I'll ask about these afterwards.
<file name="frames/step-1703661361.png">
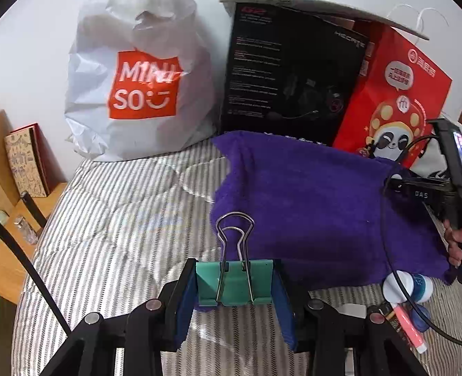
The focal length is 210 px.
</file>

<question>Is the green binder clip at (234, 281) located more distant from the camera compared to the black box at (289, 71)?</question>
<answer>no</answer>
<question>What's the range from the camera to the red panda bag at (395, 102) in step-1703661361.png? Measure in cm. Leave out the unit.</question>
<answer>26.7</answer>
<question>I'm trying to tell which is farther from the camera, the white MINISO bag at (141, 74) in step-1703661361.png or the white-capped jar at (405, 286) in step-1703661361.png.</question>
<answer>white MINISO bag</answer>
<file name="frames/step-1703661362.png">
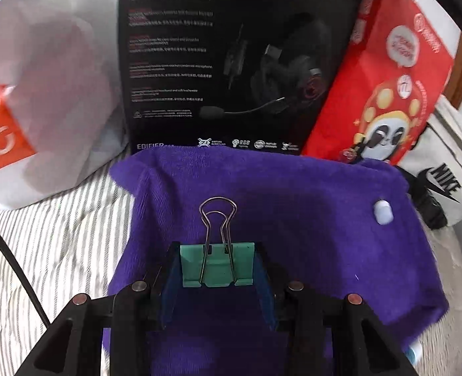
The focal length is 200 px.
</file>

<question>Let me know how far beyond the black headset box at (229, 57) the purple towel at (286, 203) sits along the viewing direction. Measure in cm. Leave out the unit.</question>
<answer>4.9</answer>
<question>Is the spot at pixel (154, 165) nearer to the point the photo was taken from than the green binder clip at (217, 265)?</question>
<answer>no</answer>
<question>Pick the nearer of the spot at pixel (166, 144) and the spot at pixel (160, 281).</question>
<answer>spot at pixel (160, 281)</answer>
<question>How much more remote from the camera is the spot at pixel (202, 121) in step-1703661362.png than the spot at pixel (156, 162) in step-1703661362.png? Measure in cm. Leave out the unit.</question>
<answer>3.0</answer>
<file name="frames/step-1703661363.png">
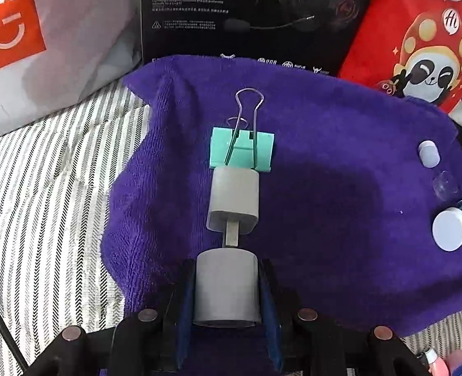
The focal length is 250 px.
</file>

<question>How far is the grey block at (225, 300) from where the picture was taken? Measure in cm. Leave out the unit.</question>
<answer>9.3</answer>
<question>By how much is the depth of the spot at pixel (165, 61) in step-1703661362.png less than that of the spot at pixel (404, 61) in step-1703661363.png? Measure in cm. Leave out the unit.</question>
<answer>7.0</answer>
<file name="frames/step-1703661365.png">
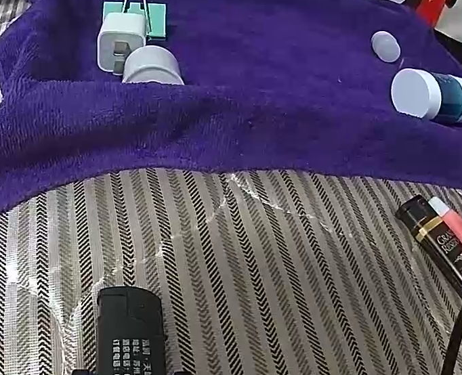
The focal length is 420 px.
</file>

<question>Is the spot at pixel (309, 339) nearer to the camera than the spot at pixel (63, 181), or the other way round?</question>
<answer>spot at pixel (309, 339)</answer>
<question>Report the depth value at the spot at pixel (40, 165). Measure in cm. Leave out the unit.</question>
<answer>15.4</answer>
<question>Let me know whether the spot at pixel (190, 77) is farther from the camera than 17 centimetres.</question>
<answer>yes</answer>
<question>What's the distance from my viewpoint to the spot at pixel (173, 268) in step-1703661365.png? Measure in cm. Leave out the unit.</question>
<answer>15.0</answer>
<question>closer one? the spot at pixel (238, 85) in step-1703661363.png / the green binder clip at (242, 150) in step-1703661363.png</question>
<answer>green binder clip at (242, 150) in step-1703661363.png</answer>
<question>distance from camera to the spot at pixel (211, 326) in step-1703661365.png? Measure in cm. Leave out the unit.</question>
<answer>13.6</answer>
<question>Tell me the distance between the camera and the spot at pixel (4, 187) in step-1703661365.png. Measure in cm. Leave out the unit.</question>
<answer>14.7</answer>
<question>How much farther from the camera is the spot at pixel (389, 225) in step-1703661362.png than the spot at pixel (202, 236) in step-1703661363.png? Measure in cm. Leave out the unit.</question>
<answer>6.7</answer>
